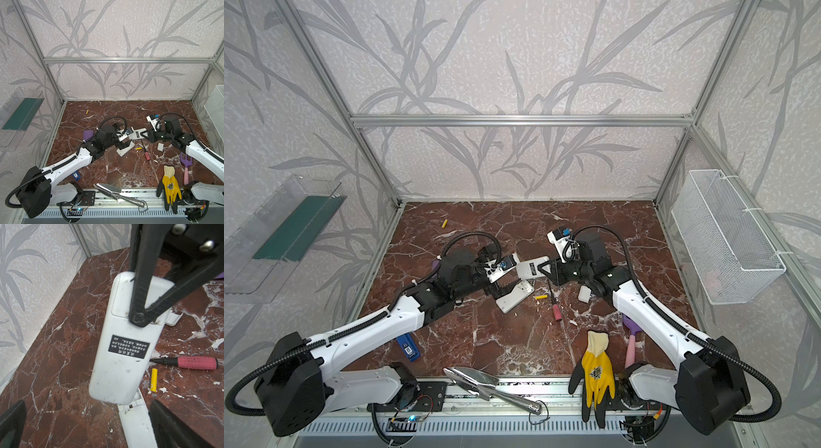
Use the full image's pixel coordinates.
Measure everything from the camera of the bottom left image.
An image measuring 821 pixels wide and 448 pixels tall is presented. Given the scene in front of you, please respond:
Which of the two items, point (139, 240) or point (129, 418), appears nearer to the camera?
point (139, 240)

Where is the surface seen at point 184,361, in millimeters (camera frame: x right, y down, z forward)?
(131, 44, 265)

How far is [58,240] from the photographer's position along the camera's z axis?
562 millimetres

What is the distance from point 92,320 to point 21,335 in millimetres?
319

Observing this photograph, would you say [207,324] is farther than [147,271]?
Yes

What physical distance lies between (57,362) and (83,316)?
0.178 meters

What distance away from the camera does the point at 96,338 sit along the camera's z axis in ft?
1.259

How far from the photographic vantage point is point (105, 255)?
623 mm

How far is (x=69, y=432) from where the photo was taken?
27.3 cm

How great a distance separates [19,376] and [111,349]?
1.507ft

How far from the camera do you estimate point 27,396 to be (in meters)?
0.354

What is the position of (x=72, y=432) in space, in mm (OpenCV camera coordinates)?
(-89, 203, 271)

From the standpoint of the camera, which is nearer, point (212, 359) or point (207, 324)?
point (212, 359)

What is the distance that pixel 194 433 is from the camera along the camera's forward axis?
7.0 cm

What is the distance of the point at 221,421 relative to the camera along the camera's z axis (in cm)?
22.8

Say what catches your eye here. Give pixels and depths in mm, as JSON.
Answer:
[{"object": "white remote", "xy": [122, 359], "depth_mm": 130}, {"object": "screwdriver", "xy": [194, 362], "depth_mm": 259}]

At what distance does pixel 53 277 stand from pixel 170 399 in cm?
62.4

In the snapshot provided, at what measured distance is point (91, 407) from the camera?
28.7 cm
